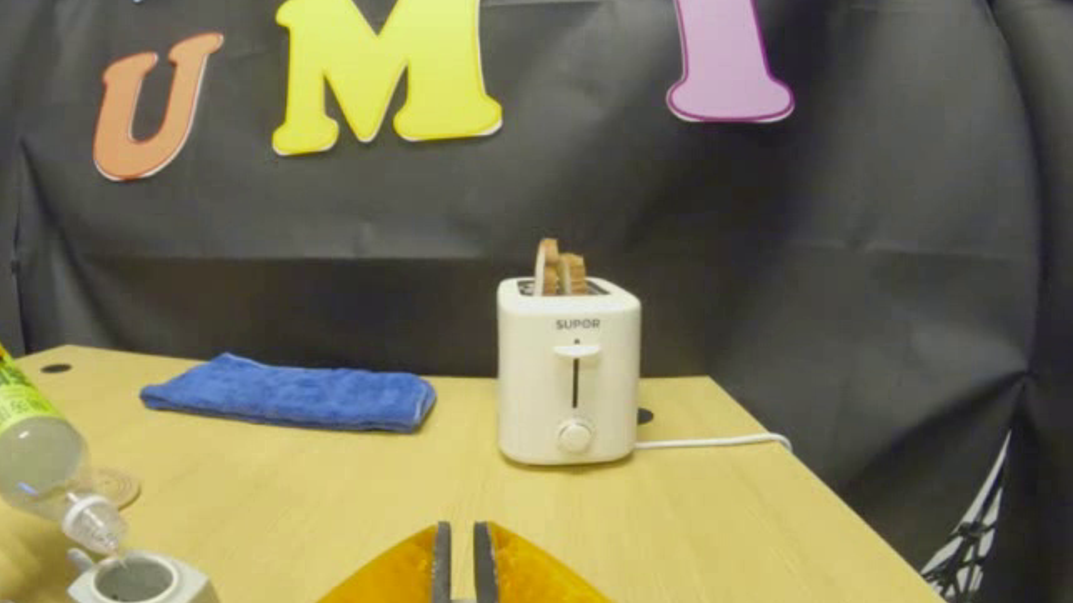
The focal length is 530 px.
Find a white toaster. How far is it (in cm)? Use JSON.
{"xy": [572, 335], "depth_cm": 41.7}
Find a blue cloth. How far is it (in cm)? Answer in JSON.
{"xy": [327, 398], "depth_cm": 56.0}
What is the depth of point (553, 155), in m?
0.607
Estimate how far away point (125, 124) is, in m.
0.780
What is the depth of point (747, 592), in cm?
23.1
